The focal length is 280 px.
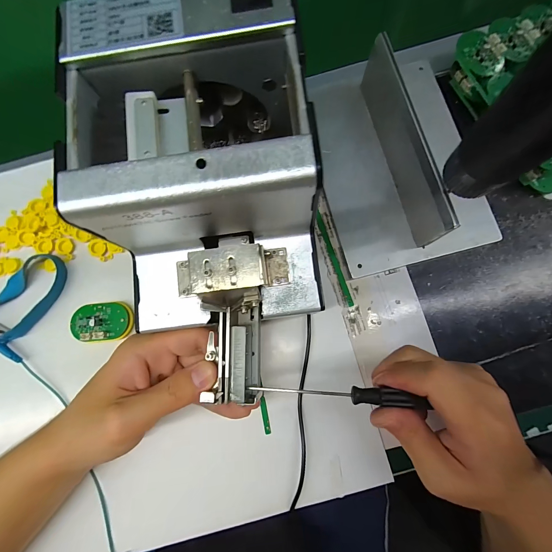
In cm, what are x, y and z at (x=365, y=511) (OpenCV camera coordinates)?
(12.4, 32.7, 39.1)

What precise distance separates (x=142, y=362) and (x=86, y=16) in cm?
20.1

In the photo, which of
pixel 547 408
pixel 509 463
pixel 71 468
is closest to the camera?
pixel 509 463

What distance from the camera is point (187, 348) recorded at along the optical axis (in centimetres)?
20.9

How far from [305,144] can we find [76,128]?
0.117 metres

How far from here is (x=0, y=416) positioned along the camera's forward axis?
353 mm

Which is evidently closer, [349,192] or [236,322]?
[236,322]

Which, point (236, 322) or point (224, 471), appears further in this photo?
point (224, 471)

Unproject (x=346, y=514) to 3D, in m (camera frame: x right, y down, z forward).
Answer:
(0.095, 0.321, 0.380)

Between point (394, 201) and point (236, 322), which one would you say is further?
point (394, 201)

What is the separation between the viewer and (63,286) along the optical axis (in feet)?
0.912

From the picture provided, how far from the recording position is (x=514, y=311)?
0.249 metres

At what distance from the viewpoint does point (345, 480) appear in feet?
0.768

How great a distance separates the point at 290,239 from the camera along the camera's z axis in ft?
0.623

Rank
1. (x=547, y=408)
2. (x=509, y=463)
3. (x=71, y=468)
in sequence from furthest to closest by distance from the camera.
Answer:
(x=547, y=408) > (x=71, y=468) > (x=509, y=463)

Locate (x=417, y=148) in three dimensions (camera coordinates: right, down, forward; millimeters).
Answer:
(110, -100, 220)

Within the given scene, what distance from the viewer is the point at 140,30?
144 mm

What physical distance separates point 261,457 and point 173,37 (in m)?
0.301

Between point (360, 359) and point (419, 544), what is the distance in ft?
1.240

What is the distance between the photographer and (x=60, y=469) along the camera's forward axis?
185 mm

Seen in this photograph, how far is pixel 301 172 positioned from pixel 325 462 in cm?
23.0

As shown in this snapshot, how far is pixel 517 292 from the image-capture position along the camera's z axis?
252 millimetres

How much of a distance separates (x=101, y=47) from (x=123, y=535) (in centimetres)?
34.9
